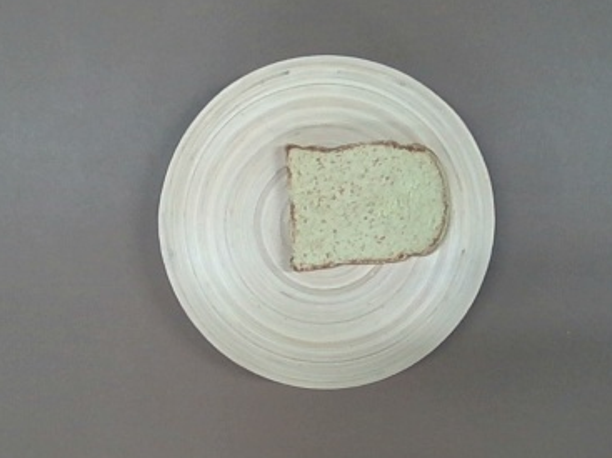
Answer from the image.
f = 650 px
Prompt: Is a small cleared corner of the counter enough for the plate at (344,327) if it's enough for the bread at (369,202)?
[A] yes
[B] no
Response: [B] no

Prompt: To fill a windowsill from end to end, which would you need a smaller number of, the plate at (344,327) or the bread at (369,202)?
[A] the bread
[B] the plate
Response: [B] the plate

